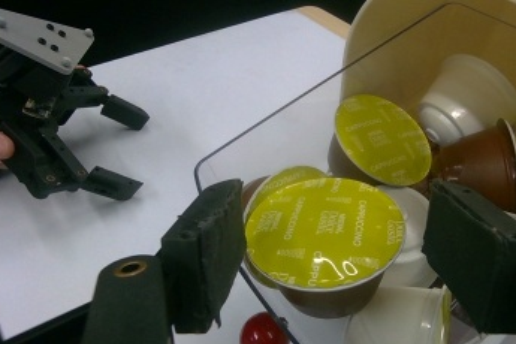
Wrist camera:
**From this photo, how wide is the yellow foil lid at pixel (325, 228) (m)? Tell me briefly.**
Around 0.043 metres, I'd say.

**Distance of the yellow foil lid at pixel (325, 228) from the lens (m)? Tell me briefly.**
Roughly 0.105 metres.

